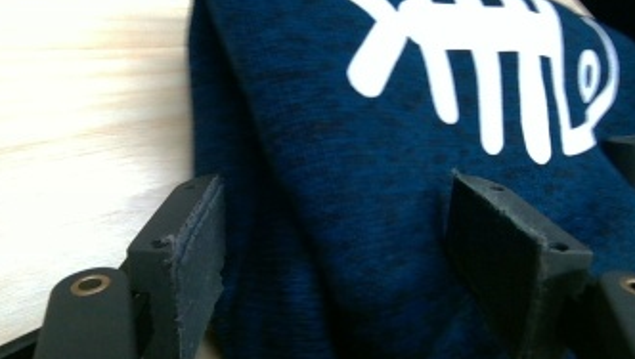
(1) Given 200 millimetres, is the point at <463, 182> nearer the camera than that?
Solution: Yes
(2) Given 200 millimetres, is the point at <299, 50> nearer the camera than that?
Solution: Yes
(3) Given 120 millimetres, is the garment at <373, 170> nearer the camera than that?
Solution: Yes
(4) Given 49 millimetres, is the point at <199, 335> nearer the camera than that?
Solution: No
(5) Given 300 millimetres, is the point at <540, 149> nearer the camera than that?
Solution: Yes
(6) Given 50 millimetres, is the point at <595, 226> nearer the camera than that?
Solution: No
